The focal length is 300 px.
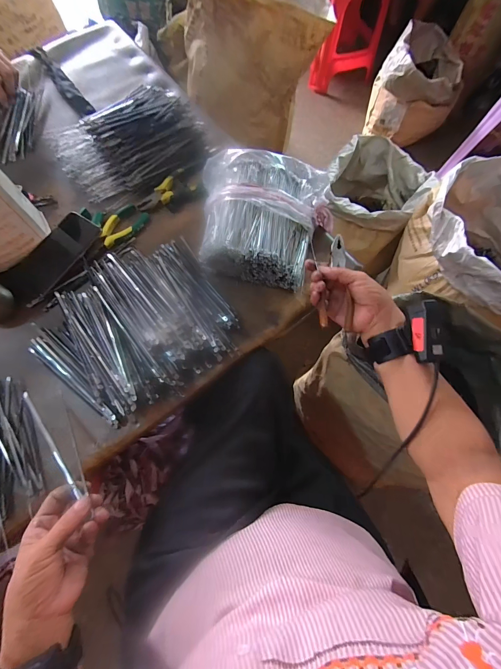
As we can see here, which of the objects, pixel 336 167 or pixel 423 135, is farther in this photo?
pixel 423 135

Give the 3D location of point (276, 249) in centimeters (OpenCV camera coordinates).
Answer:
(3.9, -12.8, 45.7)

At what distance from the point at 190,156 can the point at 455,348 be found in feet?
2.301

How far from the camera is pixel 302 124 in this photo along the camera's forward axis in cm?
151.7

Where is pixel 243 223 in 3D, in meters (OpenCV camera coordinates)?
(-0.011, -0.168, 0.461)

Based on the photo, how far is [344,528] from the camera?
404 millimetres

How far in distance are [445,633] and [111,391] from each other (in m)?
0.401

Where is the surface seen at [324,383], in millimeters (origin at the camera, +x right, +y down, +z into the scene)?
(167, 110, 684)

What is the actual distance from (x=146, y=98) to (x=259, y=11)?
430mm

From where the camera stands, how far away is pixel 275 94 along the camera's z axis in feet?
2.978

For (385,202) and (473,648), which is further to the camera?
(385,202)

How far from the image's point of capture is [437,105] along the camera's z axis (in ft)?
4.434

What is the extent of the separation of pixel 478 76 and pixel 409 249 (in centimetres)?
155.0

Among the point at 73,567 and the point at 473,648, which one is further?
the point at 73,567

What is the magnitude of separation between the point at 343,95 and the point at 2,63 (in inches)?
67.58

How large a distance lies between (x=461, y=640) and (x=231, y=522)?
0.918 feet

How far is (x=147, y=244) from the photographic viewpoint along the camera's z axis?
54.3 cm

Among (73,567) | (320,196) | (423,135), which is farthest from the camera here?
(423,135)

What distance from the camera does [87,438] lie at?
43.6 cm

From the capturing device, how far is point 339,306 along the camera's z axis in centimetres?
43.7

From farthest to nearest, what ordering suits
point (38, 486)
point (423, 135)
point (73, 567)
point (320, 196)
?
1. point (423, 135)
2. point (320, 196)
3. point (38, 486)
4. point (73, 567)

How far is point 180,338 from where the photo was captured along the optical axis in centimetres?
42.5

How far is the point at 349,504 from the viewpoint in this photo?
46.1 cm
